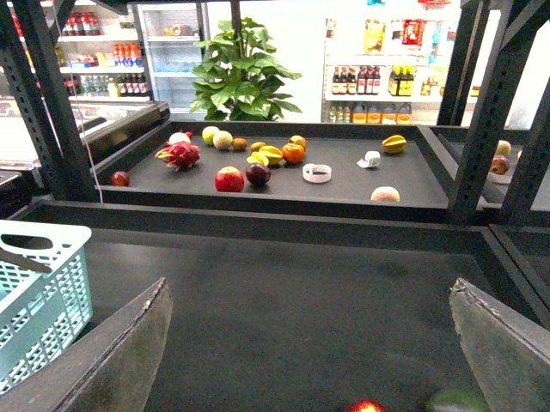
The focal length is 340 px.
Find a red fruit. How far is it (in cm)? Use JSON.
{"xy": [180, 154], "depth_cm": 124.7}
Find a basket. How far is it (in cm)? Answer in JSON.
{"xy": [45, 306], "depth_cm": 50.4}
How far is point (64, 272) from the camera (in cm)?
54.0
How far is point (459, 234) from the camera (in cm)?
79.7
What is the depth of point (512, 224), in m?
0.83
